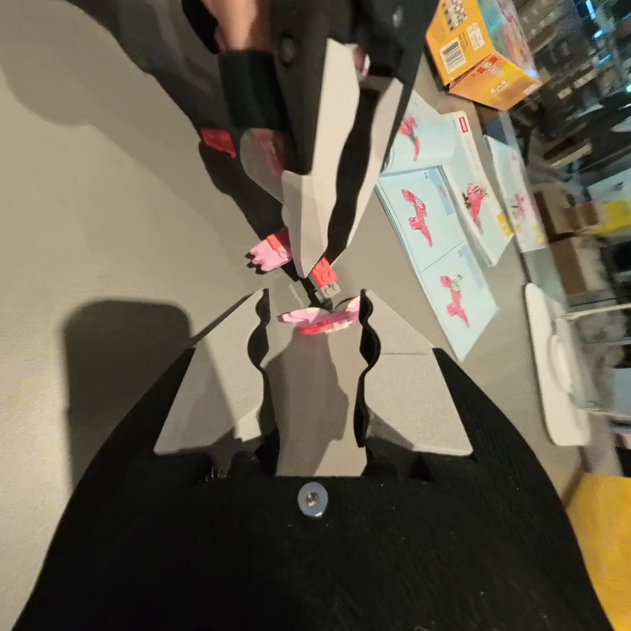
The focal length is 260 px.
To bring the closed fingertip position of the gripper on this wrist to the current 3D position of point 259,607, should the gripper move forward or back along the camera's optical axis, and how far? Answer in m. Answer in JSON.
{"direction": "back", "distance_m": 0.115}

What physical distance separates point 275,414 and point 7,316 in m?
0.118

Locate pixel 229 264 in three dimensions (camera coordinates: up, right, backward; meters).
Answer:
(0.029, -0.049, -0.151)

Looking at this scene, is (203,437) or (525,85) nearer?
(203,437)

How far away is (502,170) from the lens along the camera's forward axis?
436mm

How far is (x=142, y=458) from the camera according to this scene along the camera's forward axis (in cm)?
6.1

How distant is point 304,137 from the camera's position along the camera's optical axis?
96 millimetres

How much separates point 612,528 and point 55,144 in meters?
0.542

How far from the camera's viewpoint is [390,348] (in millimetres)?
92

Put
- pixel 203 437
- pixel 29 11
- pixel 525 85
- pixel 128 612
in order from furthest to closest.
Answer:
pixel 525 85, pixel 29 11, pixel 203 437, pixel 128 612

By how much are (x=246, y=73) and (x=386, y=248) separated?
6.44 inches

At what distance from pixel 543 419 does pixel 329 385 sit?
34.2cm

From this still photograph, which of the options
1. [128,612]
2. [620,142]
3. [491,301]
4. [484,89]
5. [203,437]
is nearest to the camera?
[128,612]

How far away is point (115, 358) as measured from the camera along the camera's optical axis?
4.50 inches

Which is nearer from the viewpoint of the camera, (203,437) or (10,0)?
(203,437)

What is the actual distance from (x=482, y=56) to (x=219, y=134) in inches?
15.03

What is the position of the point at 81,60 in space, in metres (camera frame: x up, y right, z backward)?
(0.124, -0.114, -0.129)

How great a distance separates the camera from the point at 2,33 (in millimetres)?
114

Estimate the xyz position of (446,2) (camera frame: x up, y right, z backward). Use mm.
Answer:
(393, 164, -333)

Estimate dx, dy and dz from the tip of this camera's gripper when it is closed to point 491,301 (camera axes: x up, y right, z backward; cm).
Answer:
(0.3, 21.5, -17.0)

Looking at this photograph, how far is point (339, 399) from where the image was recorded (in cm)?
17.4

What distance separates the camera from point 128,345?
0.118 meters

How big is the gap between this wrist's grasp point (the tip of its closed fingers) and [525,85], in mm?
596

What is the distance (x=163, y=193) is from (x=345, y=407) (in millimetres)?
164

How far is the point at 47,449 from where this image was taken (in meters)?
0.098

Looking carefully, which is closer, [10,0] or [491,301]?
[10,0]

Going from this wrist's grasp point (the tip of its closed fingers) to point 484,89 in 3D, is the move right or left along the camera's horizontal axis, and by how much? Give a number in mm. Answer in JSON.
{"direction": "right", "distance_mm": 260}
